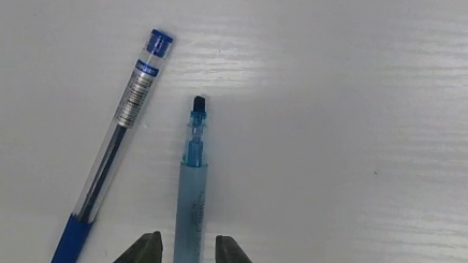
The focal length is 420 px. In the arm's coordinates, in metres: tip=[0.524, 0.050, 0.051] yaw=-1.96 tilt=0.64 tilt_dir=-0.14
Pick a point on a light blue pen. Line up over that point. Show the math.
Light blue pen: at (194, 164)
Spot straight below the gripper: (199, 220)
Gap right in the picture ≈ -0.001 m
Gap up in the picture ≈ 0.023 m
Picture right, in the arm's axes = (cos(yaw), sin(yaw)) = (cos(-1.96), sin(-1.96)) = (-0.379, -0.925)
Picture up, in the arm's axes = (-sin(yaw), cos(yaw)) = (0.925, -0.379)
Move = gap right × picture right + gap up × picture up = -0.001 × (-0.379, -0.925) + 0.023 × (0.925, -0.379) = (0.022, -0.008) m
New position = tip + move = (0.524, 0.050) + (0.022, -0.008) = (0.546, 0.042) m
Distance to move = √(0.022² + (-0.008)²) = 0.023 m
Already lined up (within 0.02 m)? 0.023 ≥ 0.02, so no
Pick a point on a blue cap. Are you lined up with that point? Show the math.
Blue cap: at (159, 43)
Spot straight below the gripper: (199, 220)
Gap right in the picture ≈ -0.013 m
Gap up in the picture ≈ 0.068 m
Picture right, in the arm's axes = (cos(yaw), sin(yaw)) = (cos(-1.96), sin(-1.96)) = (-0.379, -0.925)
Picture up, in the arm's axes = (-sin(yaw), cos(yaw)) = (0.925, -0.379)
Move = gap right × picture right + gap up × picture up = -0.013 × (-0.379, -0.925) + 0.068 × (0.925, -0.379) = (0.068, -0.014) m
New position = tip + move = (0.524, 0.050) + (0.068, -0.014) = (0.592, 0.036) m
Distance to move = √(0.068² + (-0.014)²) = 0.069 m
Lined up (within 0.02 m)? 0.069 ≥ 0.02, so no
